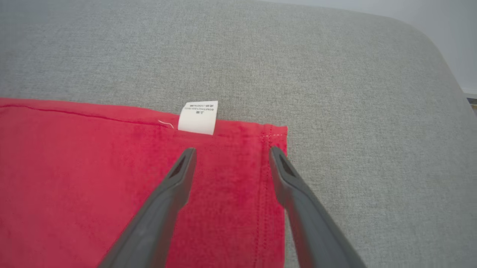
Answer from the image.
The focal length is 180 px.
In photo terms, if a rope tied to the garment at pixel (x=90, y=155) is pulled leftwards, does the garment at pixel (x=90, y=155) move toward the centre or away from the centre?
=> away from the centre
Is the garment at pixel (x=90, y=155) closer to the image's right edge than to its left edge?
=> no
